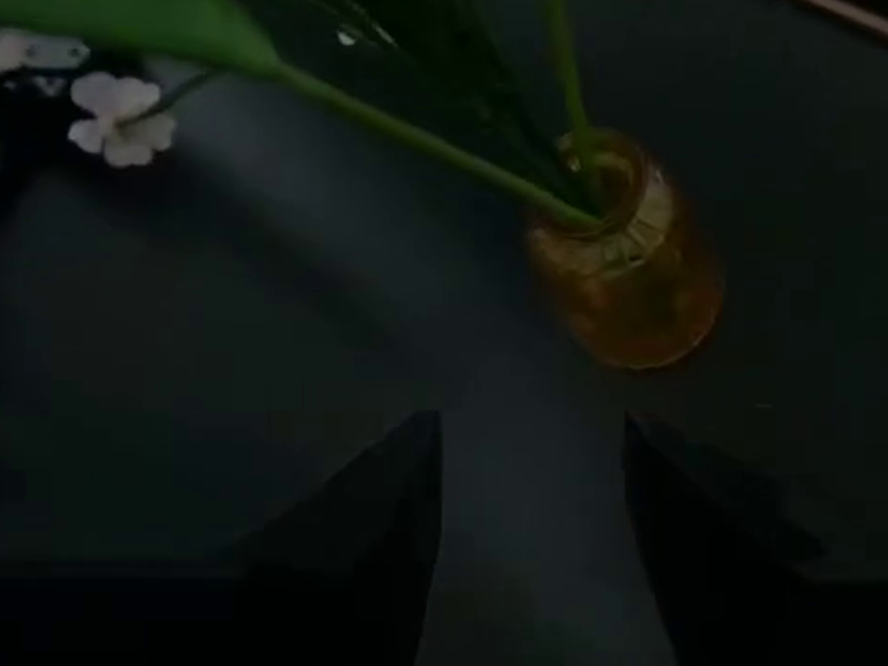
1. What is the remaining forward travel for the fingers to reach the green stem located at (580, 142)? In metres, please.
about 0.094 m
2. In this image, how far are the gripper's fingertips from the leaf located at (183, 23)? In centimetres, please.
about 9.4 cm
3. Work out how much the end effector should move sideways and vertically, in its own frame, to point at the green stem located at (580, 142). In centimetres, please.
1.9 cm to the right, 4.4 cm up
